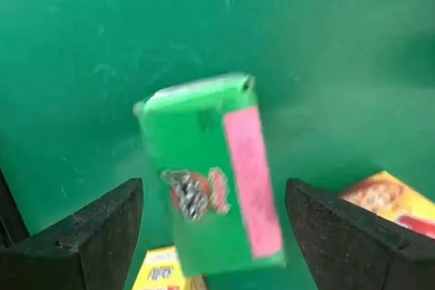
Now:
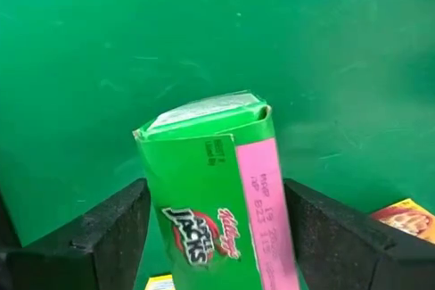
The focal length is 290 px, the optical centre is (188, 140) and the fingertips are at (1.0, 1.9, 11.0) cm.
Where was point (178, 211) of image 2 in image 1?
[176, 171]
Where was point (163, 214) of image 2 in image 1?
[161, 180]
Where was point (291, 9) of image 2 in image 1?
out of view
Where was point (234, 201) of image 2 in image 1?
[222, 163]
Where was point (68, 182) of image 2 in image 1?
[68, 162]
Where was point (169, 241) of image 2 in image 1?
[167, 203]
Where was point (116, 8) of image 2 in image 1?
out of view
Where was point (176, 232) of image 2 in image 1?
[174, 192]
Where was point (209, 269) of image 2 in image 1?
[202, 223]
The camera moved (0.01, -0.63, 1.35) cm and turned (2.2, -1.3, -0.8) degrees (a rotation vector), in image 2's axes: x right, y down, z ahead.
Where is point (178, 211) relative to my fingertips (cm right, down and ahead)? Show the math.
In image 1: (176, 171)
Lens distortion: small
Corrected for the turn = (176, 171) rotated by (-2.2, 1.3, 0.8) degrees = (182, 182)
Shift in y = 182 − 211 = -29 px
Pixels from centre = 182 − 140 = 42 px
Depth = (focal length × move down − pixels from centre × move ahead) ÷ shift = (290 × (-0.63) − 42 × 1.35) ÷ (-29) = (-182.7 − 56.7) ÷ (-29) = -239.4 ÷ (-29) = 8.3 cm
Right of the camera = (x − centre x) × depth ÷ focal length = (178 − 188) × 8.3 ÷ 290 = -0.3 cm
Down from the camera = (y − centre y) × depth ÷ focal length = (211 − 140) × 8.3 ÷ 290 = 2.0 cm
From the fingertips = (right, down, depth) − fingertips = (-0.3, 2.0, 8.3) − (1.0, 1.9, 11.0) = (-1.3, 0.1, -2.7) cm
Between the fingers? maybe
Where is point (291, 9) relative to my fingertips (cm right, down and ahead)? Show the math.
In image 1: out of view, so can't triangulate
Estimated depth ≈ 18.5 cm
Right of the camera = (x − centre x) × depth ÷ focal length = (291 − 188) × 18.5 ÷ 290 = 6.6 cm
Down from the camera = (y − centre y) × depth ÷ focal length = (9 − 140) × 18.5 ÷ 290 = -8.4 cm
From the fingertips = (right, down, depth) − fingertips = (6.6, -8.4, 18.5) − (1.0, 1.9, 11.0) = (5.6, -10.3, 7.5) cm
Between the fingers? no
